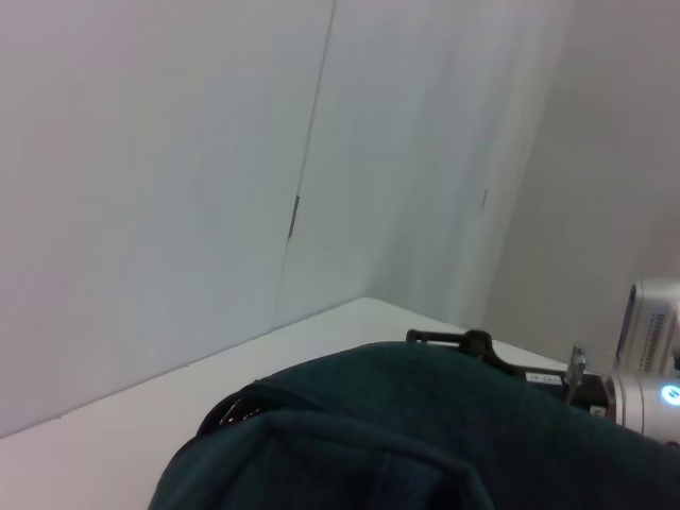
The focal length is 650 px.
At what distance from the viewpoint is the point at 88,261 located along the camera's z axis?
41.4cm

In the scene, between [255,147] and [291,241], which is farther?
[291,241]

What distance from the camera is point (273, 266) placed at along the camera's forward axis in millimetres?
632

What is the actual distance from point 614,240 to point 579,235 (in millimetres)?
75

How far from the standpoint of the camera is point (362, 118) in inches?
27.77

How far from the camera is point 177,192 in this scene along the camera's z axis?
471 mm

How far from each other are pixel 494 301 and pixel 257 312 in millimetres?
1082

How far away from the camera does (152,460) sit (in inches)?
16.19

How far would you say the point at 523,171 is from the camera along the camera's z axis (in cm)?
152.1

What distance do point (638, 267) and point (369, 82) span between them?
1020 mm

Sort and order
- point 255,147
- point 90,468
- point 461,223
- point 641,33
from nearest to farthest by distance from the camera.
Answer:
point 90,468 < point 255,147 < point 461,223 < point 641,33

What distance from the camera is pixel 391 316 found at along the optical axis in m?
0.824

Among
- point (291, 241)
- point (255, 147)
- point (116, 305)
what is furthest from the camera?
point (291, 241)

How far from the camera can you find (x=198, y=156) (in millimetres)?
479

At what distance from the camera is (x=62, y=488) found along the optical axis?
36.7 cm

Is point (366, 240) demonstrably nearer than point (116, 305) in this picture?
No

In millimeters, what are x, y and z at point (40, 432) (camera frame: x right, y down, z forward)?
(-185, 111, 413)

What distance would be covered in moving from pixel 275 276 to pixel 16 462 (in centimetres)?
30.8

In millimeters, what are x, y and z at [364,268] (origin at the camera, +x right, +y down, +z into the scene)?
(42, 13, 843)

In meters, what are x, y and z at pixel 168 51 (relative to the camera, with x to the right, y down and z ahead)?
(-0.106, -0.134, 0.420)

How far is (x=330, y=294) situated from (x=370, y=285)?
11.4 cm

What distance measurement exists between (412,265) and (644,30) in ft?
2.812
